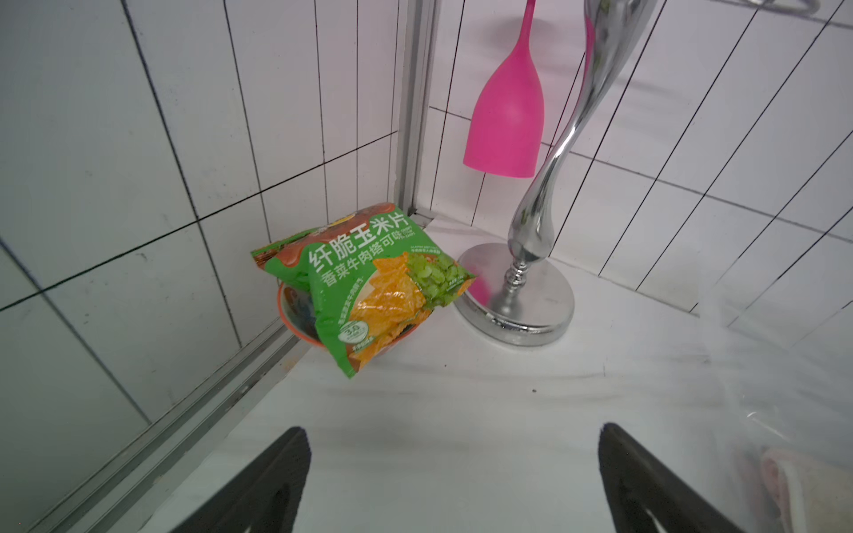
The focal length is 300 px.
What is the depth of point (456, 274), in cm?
24.8
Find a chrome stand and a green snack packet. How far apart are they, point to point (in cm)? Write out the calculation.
Chrome stand: at (516, 302), depth ≈ 32.4 cm
Green snack packet: at (374, 271), depth ≈ 22.3 cm
Gap across the image ≈ 13.5 cm
Depth gap = 32.4 − 22.3 = 10.1 cm
Straight-line distance = √(gap across the image² + depth gap²) = √(13.5² + 10.1²) = 16.9 cm
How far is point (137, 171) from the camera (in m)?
0.183
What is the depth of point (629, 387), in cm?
28.9
